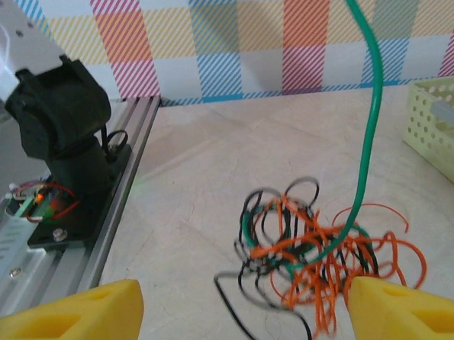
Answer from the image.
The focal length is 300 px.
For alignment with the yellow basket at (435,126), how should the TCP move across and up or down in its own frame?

Go 9.1in right and 1.0in down.

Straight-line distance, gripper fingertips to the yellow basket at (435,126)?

Looks like 14.4in.

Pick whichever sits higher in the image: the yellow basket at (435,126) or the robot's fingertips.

The yellow basket at (435,126) is higher in the image.

